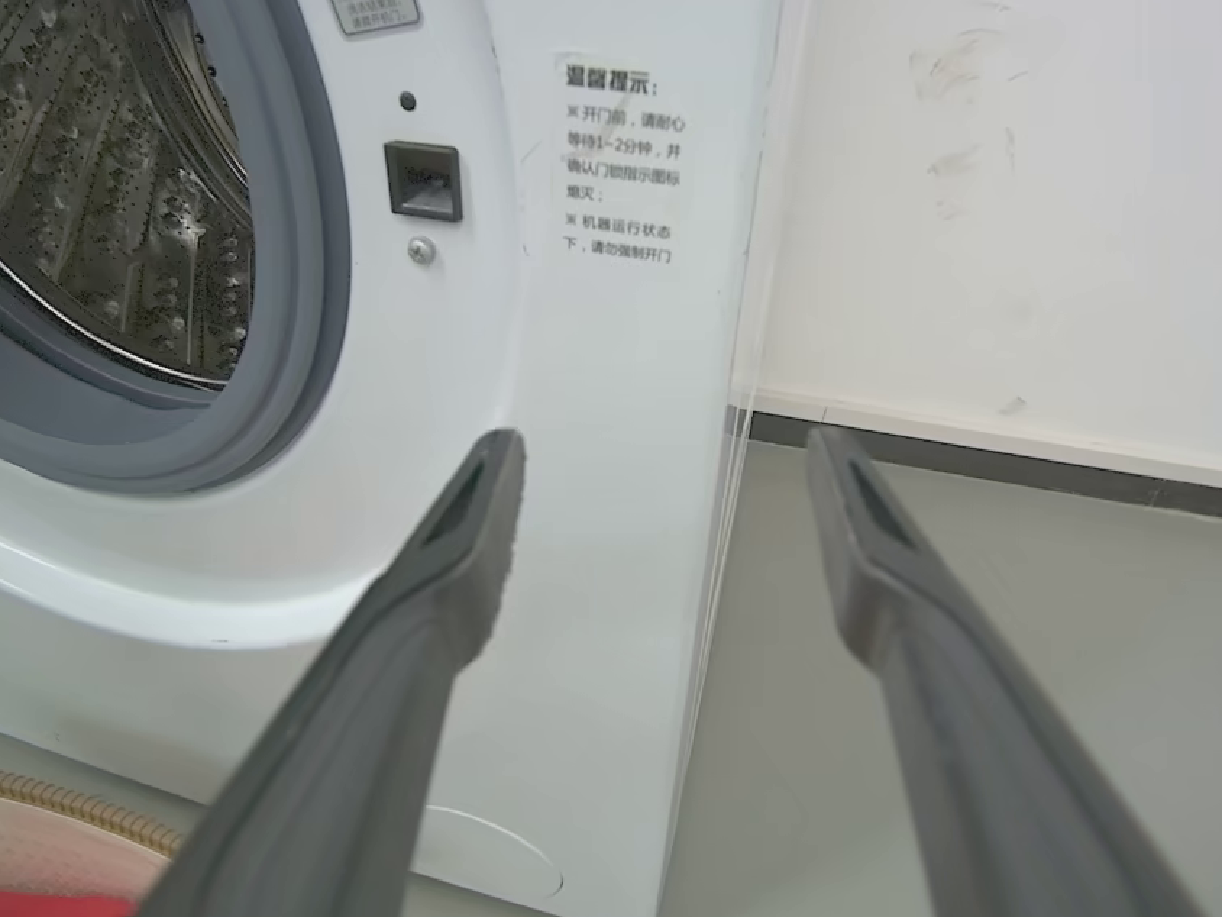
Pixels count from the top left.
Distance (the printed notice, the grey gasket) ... 12.2 cm.
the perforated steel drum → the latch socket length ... 52.2 cm.
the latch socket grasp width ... 2.2 cm.
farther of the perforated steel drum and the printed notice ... The perforated steel drum.
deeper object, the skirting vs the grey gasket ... The skirting.
